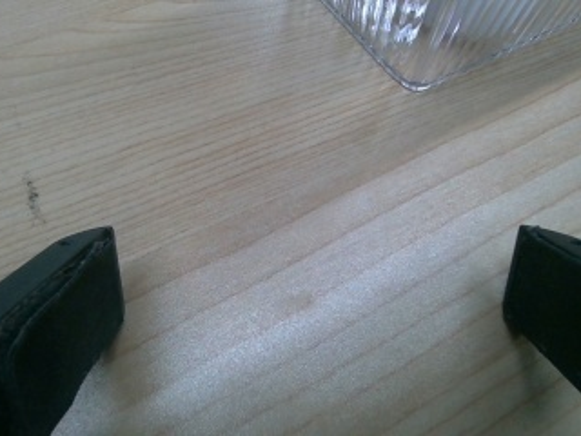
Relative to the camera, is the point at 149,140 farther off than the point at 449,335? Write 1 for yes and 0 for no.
1
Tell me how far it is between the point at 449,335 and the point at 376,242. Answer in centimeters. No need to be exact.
3 cm
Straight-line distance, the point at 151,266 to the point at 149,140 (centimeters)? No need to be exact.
4 cm
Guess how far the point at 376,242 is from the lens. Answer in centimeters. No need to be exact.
11 cm
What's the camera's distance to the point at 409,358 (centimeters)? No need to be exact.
10 cm
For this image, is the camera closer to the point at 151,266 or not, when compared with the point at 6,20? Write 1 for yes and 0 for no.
1
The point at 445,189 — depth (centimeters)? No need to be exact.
12 cm
